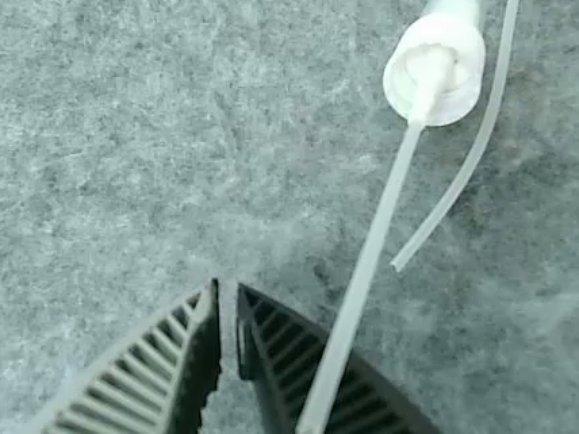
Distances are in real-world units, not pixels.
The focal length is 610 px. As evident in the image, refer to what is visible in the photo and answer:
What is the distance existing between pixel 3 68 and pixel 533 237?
143 millimetres

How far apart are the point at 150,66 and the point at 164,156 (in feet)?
0.084

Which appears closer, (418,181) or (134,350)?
(134,350)

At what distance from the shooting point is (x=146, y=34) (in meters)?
0.165

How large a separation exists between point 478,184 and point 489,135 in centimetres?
1.4

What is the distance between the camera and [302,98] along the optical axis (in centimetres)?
16.0

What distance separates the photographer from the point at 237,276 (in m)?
0.147

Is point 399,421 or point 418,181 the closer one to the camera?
point 399,421

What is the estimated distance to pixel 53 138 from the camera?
0.157 meters

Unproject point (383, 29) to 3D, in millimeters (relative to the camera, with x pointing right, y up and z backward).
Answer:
(25, 50, -165)

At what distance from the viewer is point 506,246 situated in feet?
0.486

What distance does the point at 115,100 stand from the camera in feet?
0.525

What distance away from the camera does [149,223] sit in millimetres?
151

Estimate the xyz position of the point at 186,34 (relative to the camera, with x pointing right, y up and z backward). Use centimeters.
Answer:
(-2.8, 4.9, -16.5)

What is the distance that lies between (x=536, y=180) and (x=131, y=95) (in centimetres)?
10.6

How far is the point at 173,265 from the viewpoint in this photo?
14.8cm

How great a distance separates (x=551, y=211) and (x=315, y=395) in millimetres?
86

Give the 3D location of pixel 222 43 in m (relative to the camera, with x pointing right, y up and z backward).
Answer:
(-0.018, 0.046, -0.164)

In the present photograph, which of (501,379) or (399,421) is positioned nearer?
(399,421)

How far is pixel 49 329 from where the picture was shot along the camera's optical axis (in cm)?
14.4
